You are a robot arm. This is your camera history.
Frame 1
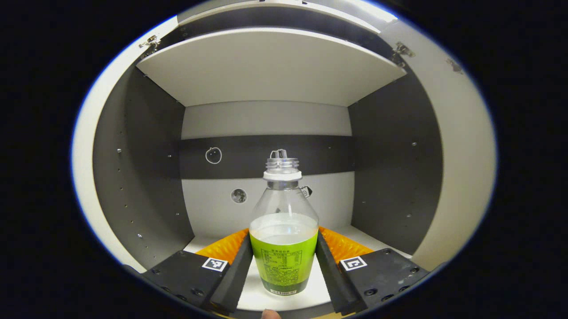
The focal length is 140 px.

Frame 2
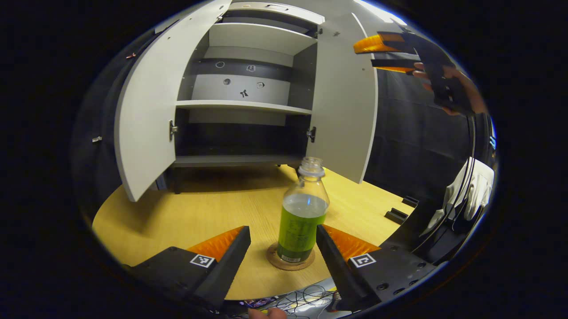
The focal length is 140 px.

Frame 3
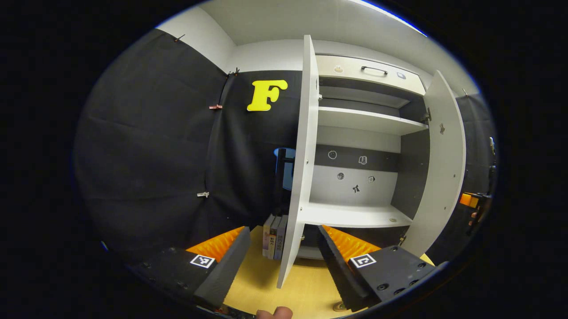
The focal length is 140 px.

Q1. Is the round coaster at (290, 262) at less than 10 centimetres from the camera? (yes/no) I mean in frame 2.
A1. no

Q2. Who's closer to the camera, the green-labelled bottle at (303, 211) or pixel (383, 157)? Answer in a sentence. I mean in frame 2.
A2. Comparing the green-labelled bottle at (303, 211) with pixel (383, 157), the nearer to the camera is the green-labelled bottle at (303, 211).

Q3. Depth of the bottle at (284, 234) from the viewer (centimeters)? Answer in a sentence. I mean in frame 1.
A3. Measured from the camera, the bottle at (284, 234) is 9.5 centimetres away.

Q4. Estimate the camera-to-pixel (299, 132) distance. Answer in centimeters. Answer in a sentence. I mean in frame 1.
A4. Relative to the camera, pixel (299, 132) sits at a depth of 35.4 centimetres.

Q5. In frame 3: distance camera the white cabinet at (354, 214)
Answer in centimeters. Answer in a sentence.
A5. From where the picture was taken, the white cabinet at (354, 214) is about 51.7 centimetres away.

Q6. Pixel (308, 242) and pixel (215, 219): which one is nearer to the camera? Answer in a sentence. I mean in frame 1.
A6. In the depth comparison of pixel (308, 242) and pixel (215, 219), the closer one is pixel (308, 242).

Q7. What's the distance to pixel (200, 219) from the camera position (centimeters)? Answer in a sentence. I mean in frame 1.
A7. Measured from the camera, pixel (200, 219) is 30.6 centimetres away.

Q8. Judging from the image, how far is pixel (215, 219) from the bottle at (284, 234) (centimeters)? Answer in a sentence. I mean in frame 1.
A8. In the real scene, pixel (215, 219) and the bottle at (284, 234) are separated by 29.9 centimetres, point to point.

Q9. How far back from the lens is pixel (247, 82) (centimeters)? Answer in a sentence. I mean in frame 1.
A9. The estimated depth of pixel (247, 82) from the camera is 25.3 centimetres.

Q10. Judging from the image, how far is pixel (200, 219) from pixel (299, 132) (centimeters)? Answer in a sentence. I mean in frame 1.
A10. The distance separating pixel (200, 219) and pixel (299, 132) is roughly 37.3 centimetres.

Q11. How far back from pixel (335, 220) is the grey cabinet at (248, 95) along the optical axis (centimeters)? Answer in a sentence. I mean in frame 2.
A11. Taking pixel (335, 220) as the reference, the grey cabinet at (248, 95) is farther away by 24.1 centimetres.

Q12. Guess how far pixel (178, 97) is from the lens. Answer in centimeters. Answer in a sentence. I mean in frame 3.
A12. The range from the camera to pixel (178, 97) is 56.8 centimetres.

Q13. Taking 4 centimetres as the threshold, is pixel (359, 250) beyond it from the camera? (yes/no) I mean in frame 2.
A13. yes

